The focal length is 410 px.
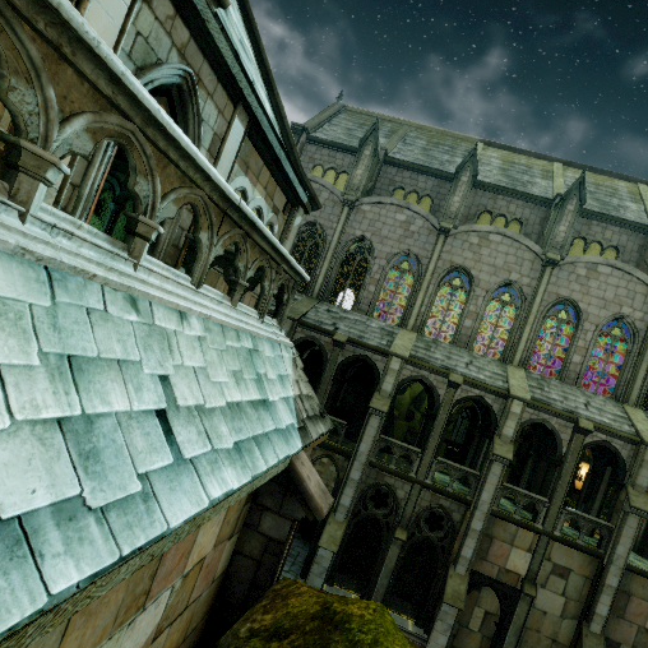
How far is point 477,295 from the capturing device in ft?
75.3

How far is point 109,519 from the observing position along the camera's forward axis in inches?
83.1

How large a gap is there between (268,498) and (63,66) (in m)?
4.93

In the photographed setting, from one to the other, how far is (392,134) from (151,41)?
29.4m

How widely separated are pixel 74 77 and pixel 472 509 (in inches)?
800

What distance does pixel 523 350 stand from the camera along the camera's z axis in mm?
21684

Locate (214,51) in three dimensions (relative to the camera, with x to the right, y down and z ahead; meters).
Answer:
(-1.68, -4.21, 6.80)

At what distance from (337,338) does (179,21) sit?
15.5 metres

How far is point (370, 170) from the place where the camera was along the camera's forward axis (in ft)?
82.8

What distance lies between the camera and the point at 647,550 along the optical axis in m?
19.1

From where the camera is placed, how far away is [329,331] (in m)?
21.2

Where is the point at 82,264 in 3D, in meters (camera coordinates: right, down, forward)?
(-1.53, -0.36, 2.72)

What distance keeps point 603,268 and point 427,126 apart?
18493 millimetres

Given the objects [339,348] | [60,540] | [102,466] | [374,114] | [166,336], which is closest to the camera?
[60,540]

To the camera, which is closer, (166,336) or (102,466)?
(102,466)

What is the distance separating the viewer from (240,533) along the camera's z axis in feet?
18.0

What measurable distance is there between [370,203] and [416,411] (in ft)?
62.4

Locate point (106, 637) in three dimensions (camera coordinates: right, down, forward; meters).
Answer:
(-1.61, 2.33, 2.94)

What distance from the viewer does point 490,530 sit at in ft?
59.4

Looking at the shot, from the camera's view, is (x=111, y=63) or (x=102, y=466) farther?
(x=111, y=63)

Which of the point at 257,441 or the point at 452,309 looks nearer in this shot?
the point at 257,441

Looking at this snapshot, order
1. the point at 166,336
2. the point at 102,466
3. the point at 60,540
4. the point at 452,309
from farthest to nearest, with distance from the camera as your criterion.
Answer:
1. the point at 452,309
2. the point at 166,336
3. the point at 102,466
4. the point at 60,540

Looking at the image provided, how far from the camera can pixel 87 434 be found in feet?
7.42
